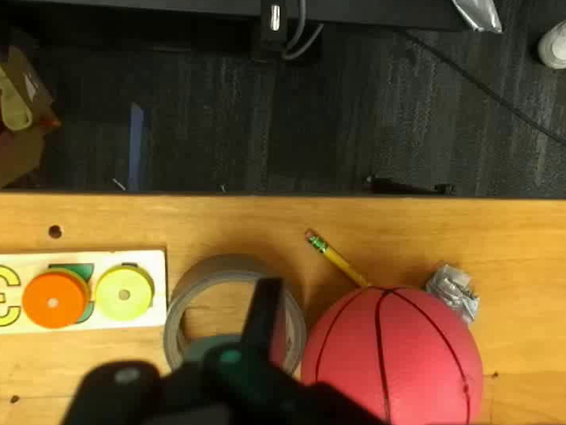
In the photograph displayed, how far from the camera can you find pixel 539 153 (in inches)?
54.16

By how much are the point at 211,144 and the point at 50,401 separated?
2.972 ft

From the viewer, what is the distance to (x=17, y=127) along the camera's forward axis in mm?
1138

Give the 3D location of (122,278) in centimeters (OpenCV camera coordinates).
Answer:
(-10.5, 4.4, 39.2)

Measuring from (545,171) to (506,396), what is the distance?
3.494 ft

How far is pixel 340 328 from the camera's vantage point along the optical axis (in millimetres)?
350

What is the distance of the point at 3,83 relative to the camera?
3.664ft

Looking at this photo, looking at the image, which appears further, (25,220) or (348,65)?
(348,65)

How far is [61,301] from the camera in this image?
1.239 feet

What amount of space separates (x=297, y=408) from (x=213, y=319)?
33.9 cm

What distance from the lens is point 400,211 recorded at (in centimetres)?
42.8

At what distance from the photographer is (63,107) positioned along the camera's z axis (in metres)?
1.234

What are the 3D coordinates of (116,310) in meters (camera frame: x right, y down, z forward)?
(-0.109, 0.065, 0.395)

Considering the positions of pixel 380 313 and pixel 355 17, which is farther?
pixel 355 17

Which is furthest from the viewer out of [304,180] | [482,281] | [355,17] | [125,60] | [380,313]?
[304,180]

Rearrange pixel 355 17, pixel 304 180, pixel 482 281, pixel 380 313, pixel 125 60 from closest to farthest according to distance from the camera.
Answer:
pixel 380 313 < pixel 482 281 < pixel 355 17 < pixel 125 60 < pixel 304 180

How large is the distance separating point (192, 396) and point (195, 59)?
1.198 metres

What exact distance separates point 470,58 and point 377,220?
1032 millimetres

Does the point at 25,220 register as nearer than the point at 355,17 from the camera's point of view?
Yes

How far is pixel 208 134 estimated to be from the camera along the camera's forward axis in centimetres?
127.6

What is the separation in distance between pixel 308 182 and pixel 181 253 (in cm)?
92.1

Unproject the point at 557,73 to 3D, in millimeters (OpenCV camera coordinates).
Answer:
(663, -335, 1350)

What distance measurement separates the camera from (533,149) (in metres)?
1.373
